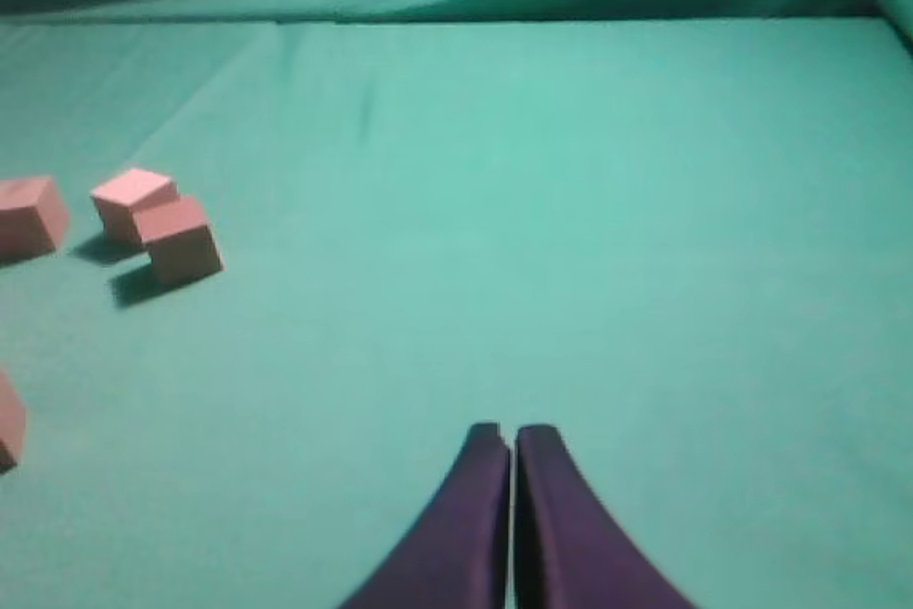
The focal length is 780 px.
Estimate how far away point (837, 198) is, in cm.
40.0
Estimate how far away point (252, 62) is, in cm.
59.9
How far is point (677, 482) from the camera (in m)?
0.263
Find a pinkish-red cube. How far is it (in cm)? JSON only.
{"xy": [176, 230], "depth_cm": 36.8}
